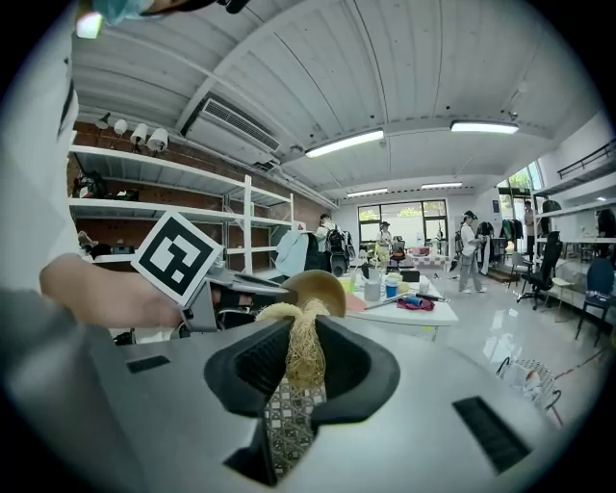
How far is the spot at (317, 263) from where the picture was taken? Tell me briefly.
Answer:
That's 1.10 m.
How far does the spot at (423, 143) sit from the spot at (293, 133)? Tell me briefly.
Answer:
2.47 m or so.
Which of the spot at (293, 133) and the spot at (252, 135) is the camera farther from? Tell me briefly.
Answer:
The spot at (293, 133) lies farther out.
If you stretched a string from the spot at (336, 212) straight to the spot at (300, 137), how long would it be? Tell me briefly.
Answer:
Close to 3.49 m.
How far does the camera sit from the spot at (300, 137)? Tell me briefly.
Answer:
Roughly 2.19 m from the viewpoint.
